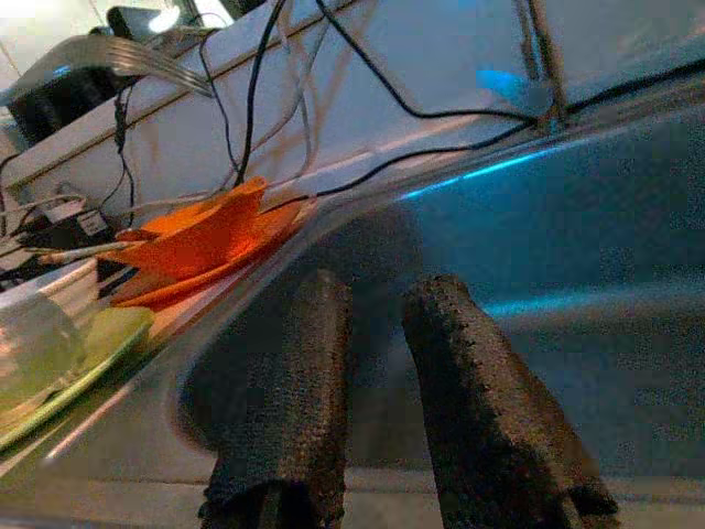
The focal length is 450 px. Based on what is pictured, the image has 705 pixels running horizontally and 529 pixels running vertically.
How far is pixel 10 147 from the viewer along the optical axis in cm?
82.0

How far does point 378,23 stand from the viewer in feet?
1.54

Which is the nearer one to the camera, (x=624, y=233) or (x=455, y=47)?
(x=624, y=233)

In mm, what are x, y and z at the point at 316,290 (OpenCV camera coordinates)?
(-7, 6, 90)

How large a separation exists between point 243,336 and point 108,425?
11.3 centimetres

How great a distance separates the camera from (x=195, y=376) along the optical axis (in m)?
0.27

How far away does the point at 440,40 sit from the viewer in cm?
45.5

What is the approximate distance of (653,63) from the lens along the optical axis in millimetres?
408

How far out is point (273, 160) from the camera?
0.59 metres

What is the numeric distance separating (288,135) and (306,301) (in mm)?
517

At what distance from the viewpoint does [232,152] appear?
23.53 inches

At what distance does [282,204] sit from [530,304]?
33.0cm

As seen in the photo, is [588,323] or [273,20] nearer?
[588,323]

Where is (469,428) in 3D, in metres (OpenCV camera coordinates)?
(0.017, 0.025, 0.065)

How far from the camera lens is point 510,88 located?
0.39 meters

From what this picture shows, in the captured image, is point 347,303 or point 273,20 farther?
point 273,20

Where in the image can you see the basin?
(618, 219)

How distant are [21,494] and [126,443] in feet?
0.15
